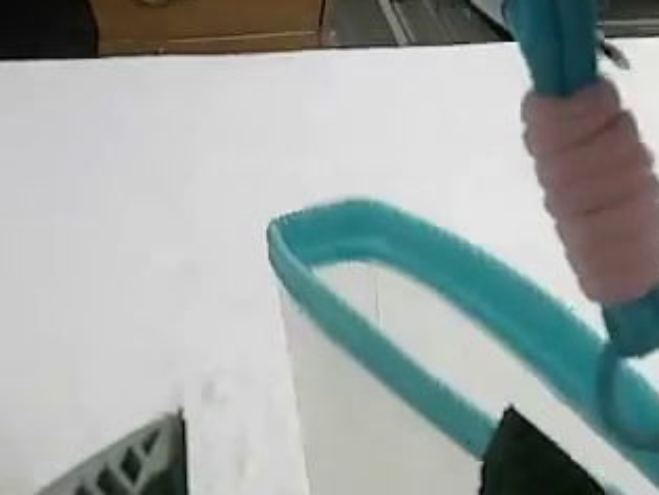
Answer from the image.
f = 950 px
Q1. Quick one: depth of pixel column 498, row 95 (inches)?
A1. 23 in

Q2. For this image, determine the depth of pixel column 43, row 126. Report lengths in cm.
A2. 52 cm

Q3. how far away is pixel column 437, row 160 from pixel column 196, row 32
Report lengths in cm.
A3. 83 cm

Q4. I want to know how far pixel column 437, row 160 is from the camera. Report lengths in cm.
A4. 54 cm

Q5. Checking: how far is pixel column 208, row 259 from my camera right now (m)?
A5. 0.47 m

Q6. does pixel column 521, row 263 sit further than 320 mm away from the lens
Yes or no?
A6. yes

